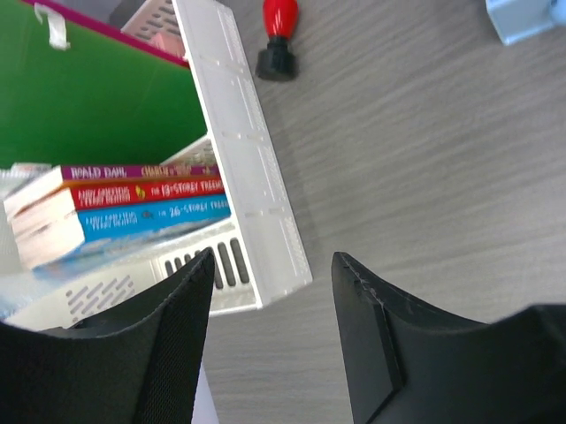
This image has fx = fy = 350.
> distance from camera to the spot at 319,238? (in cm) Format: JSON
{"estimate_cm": 36.6}
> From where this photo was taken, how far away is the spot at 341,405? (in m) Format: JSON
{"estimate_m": 0.370}
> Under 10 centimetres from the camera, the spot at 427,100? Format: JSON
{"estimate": false}
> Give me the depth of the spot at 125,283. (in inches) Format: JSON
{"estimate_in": 18.6}
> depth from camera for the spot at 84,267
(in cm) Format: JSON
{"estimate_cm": 30.2}
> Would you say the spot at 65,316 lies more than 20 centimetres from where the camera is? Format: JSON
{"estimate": true}
